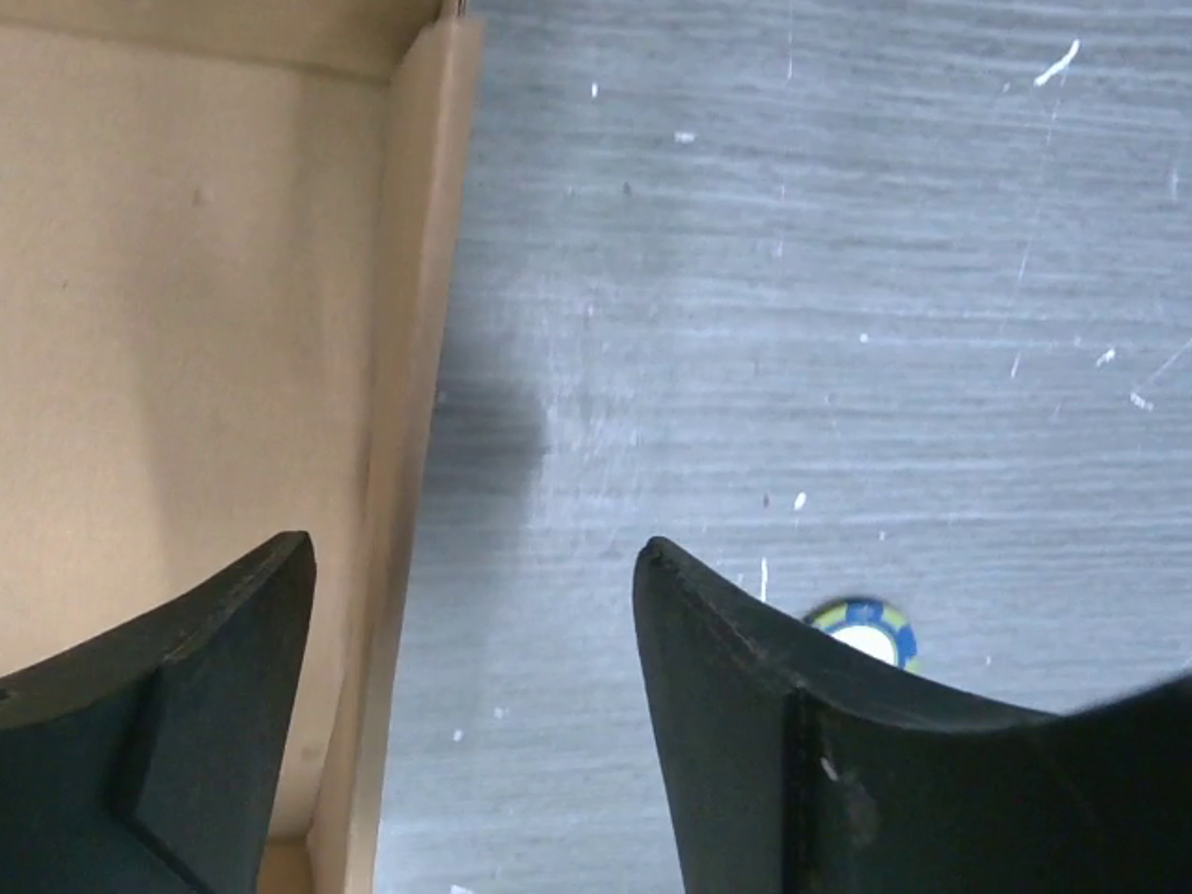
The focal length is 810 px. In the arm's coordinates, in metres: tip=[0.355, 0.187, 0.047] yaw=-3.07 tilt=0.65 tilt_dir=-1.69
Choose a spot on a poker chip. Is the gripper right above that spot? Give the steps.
Poker chip: pixel (863, 623)
Where the gripper would land: (446, 497)
Offset right in the image ≈ 0.109 m
Offset up in the image ≈ -0.040 m
Image right, in the arm's axes = (cos(yaw), sin(yaw)) = (cos(-3.07), sin(-3.07)) = (-0.997, -0.072)
Image up, in the arm's axes = (-sin(yaw), cos(yaw)) = (0.072, -0.997)
Move = offset right * image right + offset up * image up = 0.109 * (-0.997, -0.072) + (-0.040) * (0.072, -0.997) = (-0.112, 0.032) m
New position = tip + move = (0.355, 0.187) + (-0.112, 0.032) = (0.243, 0.219) m
Distance to move = sqrt((-0.112)^2 + 0.032^2) = 0.116 m
Lined up (within 0.02 m)? 0.116 >= 0.02, so no
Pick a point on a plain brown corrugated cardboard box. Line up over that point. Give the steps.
Plain brown corrugated cardboard box: pixel (79, 231)
Where the gripper would land: (446, 497)
Offset right in the image ≈ -0.072 m
Offset up in the image ≈ 0.058 m
Image right, in the arm's axes = (cos(yaw), sin(yaw)) = (cos(-3.07), sin(-3.07)) = (-0.997, -0.072)
Image up, in the arm's axes = (-sin(yaw), cos(yaw)) = (0.072, -0.997)
Move = offset right * image right + offset up * image up = -0.072 * (-0.997, -0.072) + 0.058 * (0.072, -0.997) = (0.076, -0.053) m
New position = tip + move = (0.355, 0.187) + (0.076, -0.053) = (0.431, 0.134) m
Distance to move = sqrt(0.076^2 + (-0.053)^2) = 0.093 m
Lined up before the move (within 0.02 m)? 0.093 >= 0.02, so no
